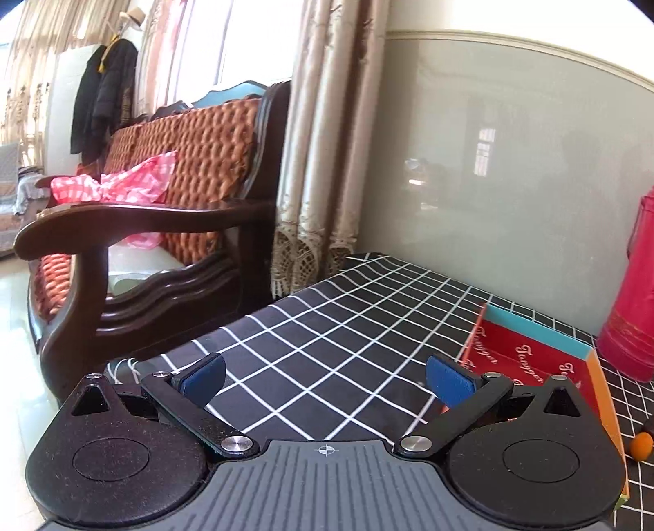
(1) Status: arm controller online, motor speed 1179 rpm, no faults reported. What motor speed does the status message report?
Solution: 1179 rpm
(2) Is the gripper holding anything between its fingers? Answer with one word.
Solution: No
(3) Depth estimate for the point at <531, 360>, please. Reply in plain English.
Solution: Its depth is about 31.0 cm.
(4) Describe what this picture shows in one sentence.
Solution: A black gripper with blue-tipped fingers faces a covered table in a room with a wooden seat with tufted upholstery, long curtains and a glossy pale wall.
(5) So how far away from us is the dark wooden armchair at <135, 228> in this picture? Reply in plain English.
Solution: It's about 44.4 cm away.
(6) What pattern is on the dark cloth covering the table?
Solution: It has a grid of white lines on a black background.
